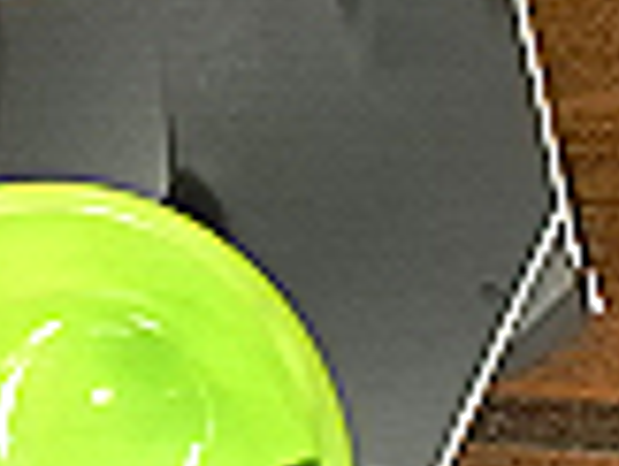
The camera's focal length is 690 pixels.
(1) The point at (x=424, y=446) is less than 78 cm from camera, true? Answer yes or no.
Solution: yes
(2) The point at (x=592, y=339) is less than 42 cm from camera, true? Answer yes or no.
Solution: no
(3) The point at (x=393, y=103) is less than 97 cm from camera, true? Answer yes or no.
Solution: yes
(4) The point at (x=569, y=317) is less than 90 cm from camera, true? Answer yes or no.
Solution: yes
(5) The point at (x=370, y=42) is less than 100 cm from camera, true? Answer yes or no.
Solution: yes
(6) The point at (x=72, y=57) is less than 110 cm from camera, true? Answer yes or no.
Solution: yes
